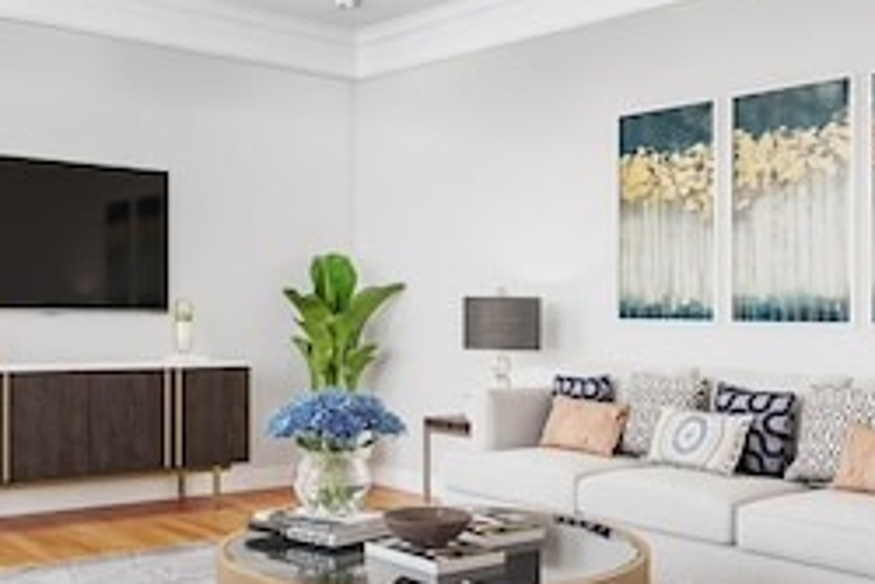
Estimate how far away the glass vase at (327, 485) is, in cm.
344.1
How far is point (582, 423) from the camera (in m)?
5.234
